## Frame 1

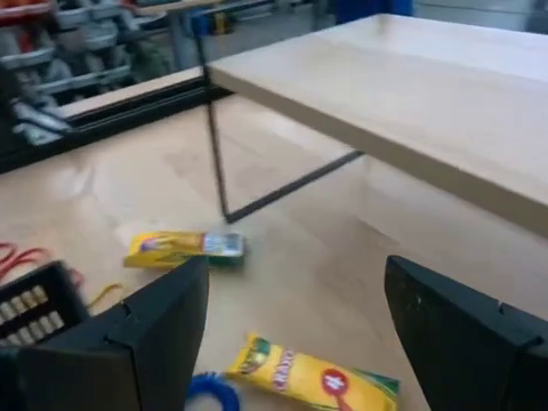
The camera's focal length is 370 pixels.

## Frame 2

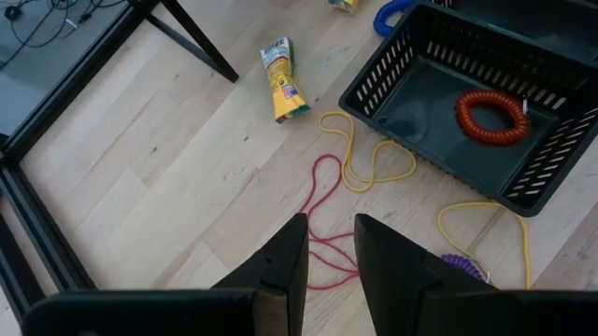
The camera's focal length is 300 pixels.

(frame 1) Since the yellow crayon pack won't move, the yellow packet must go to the left in the image to meet it.
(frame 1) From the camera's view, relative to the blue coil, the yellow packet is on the right.
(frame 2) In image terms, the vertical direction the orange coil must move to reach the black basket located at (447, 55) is up.
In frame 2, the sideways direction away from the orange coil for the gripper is left.
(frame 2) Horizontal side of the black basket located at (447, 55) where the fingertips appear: left
